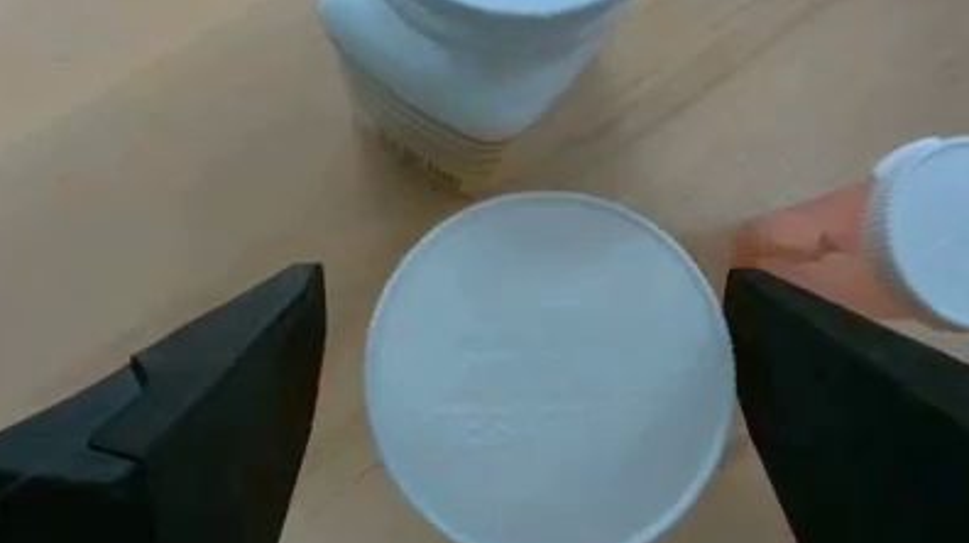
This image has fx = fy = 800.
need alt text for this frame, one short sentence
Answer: A wrist-camera view of white-capped containers on a wooden surface, with two black gripper jaws in front.
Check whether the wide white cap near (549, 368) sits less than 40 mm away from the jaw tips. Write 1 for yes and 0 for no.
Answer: 1
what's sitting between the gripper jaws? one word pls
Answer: Lid
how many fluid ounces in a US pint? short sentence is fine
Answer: There are 16 US fluid ounces in a US pint.
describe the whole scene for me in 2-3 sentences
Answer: The camera looks down at a light wood surface with three containers on it. A round white lid is in the middle between two black gripper jaws, with a white bottle behind it and an orange container with a white ribbed cap on the right. The right and top containers are partly cut off by the frame.
